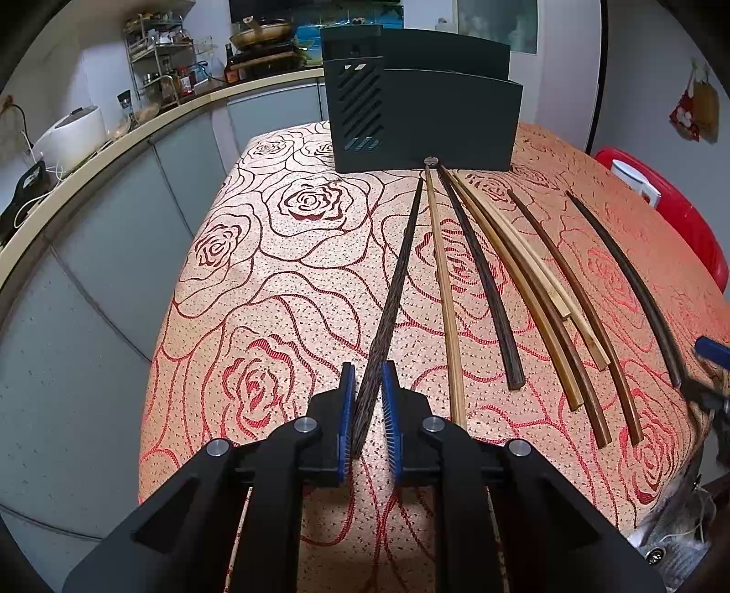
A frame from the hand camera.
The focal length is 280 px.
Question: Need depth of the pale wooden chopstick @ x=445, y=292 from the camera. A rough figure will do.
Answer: about 16 centimetres

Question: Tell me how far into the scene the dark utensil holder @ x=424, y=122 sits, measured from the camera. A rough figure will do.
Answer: about 24 centimetres

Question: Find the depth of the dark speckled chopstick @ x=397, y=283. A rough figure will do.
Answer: about 17 centimetres

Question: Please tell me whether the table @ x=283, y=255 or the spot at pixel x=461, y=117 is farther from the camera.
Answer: the spot at pixel x=461, y=117

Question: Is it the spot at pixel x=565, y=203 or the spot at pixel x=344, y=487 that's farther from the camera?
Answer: the spot at pixel x=565, y=203

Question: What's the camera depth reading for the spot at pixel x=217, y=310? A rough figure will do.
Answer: about 16 centimetres

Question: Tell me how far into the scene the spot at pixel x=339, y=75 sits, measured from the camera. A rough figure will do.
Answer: about 20 centimetres

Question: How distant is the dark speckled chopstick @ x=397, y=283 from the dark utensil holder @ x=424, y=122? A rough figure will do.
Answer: about 19 centimetres

